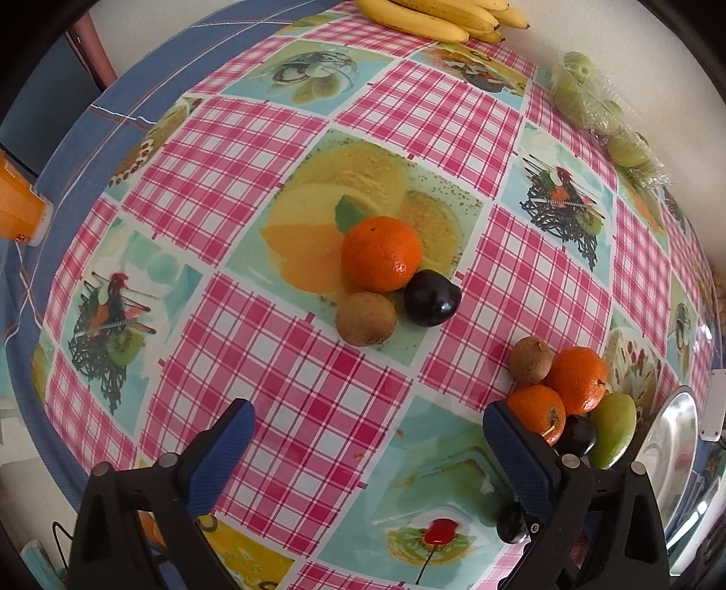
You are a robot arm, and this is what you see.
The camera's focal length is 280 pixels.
closer to camera (the surface at (366, 227) vs the surface at (360, 145)): the surface at (366, 227)
which nearer the surface at (534, 139) vs the surface at (506, 529): the surface at (506, 529)
the surface at (377, 255) depth from viewpoint: 11.6 cm
